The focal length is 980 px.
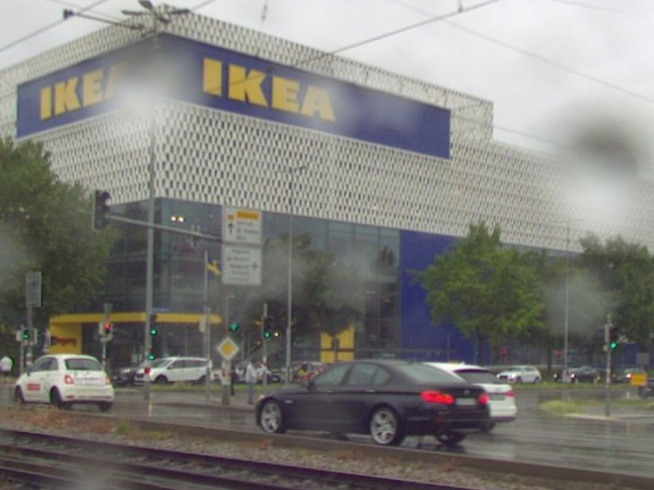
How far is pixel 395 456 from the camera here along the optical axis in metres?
14.3

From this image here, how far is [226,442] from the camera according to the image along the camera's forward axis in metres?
17.5

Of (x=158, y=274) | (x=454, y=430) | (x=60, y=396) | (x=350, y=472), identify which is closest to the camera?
(x=350, y=472)

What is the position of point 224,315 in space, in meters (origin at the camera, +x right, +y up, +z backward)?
(-8.10, -5.41, -77.11)

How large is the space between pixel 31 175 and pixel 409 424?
2317 inches

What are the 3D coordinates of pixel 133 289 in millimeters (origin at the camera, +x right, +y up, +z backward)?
(-6049, -1380, -30744)

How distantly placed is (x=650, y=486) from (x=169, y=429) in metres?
10.4

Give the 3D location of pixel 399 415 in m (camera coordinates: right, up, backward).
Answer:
(1.18, -2.73, -15.97)

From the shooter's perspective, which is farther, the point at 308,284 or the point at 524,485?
the point at 308,284

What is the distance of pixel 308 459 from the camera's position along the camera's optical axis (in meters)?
15.2

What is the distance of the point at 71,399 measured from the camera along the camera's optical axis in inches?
984

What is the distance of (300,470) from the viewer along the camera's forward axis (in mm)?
13373

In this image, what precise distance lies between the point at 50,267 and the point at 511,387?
57.6 meters

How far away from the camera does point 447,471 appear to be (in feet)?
43.6

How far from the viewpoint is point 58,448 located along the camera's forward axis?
17863 millimetres

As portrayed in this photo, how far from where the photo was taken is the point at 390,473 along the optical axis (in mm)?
13768

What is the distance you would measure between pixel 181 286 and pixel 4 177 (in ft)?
136

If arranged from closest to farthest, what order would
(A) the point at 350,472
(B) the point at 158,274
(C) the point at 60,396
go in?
(A) the point at 350,472, (C) the point at 60,396, (B) the point at 158,274

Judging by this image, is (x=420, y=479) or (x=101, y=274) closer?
(x=420, y=479)

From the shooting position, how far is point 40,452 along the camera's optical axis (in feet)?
58.8

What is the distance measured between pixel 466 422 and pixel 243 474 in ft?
11.7

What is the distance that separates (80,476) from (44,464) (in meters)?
2.28
